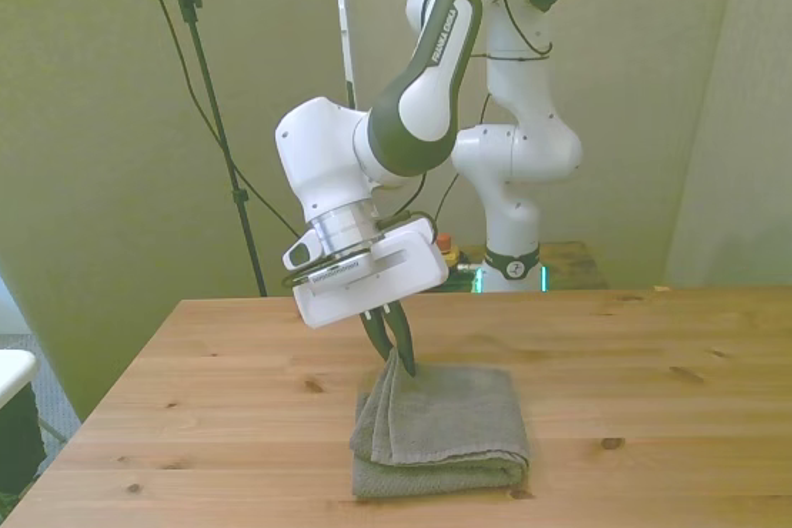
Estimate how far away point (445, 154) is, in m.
0.633
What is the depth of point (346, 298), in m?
0.704
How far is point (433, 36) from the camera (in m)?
0.632
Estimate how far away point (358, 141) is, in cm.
66.4
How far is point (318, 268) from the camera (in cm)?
69.2
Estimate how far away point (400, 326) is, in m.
0.708
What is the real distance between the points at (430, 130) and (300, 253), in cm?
21.6
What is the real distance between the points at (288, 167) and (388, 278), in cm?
17.3
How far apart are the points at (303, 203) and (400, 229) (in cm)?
12.1
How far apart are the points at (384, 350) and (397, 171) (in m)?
0.219
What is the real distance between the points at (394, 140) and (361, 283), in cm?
17.6
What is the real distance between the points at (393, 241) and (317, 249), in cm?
9.1
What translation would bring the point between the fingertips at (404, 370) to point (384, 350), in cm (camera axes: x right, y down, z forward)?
-2.5, -2.6, -1.2
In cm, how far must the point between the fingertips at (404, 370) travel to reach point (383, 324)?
6.5
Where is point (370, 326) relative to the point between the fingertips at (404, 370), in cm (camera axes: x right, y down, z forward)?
-4.3, -5.7, -1.6
